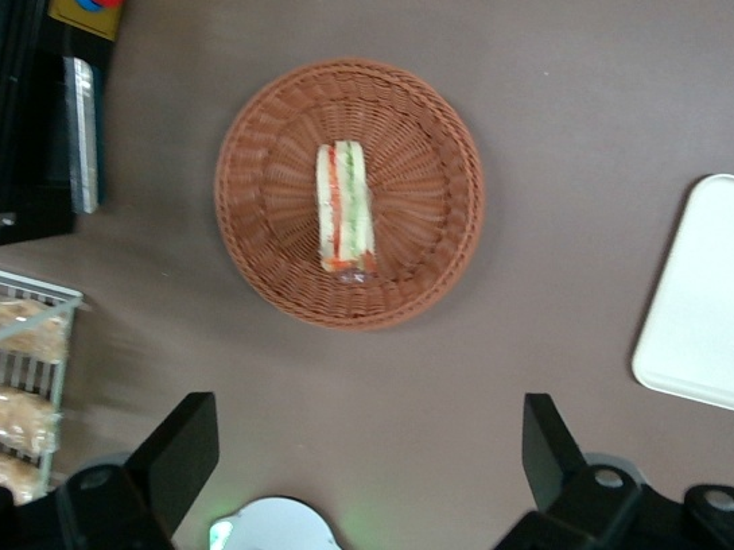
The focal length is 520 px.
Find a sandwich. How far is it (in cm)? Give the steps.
Location: (344, 206)
Endpoints: (318, 211), (371, 208)
Span in pixels = √((371 − 318)² + (211 − 208)²) = 53 px
Physical span ≈ 5.3 cm
Depth = focal length × physical span / span in pixels = 520 × 5.3 / 53 = 52.0 cm
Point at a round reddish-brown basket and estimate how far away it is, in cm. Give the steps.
Location: (268, 120)
Endpoints: (214, 194), (484, 194)
Span in pixels = 484 − 214 = 270 px
Physical span ≈ 29.5 cm
Depth = focal length × physical span / span in pixels = 520 × 29.5 / 270 = 56.8 cm
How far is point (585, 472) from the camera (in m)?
0.11
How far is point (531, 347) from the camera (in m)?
0.64
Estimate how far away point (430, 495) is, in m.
0.68
